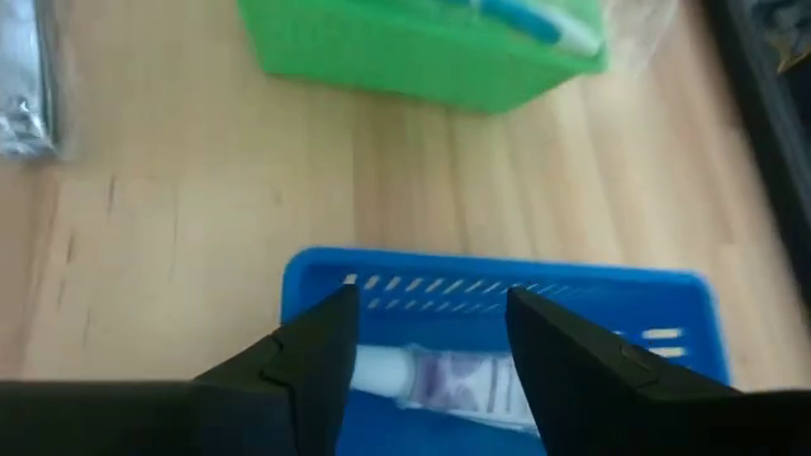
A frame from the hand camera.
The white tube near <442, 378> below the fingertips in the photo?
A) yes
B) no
A
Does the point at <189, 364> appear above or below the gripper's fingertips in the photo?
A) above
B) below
B
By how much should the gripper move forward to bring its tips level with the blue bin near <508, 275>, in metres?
0.022 metres
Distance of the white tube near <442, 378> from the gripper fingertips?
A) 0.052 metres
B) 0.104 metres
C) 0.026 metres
A
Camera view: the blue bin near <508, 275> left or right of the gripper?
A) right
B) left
A
